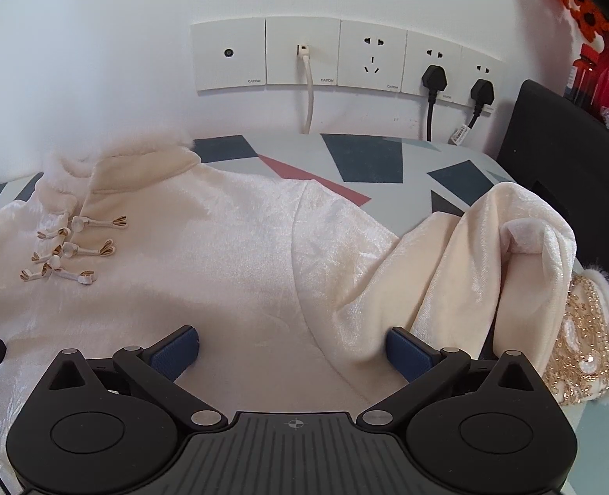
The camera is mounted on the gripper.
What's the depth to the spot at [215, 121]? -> 33.8 cm
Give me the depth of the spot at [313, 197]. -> 22.1 cm
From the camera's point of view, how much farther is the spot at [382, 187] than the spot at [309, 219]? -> 6.2 cm
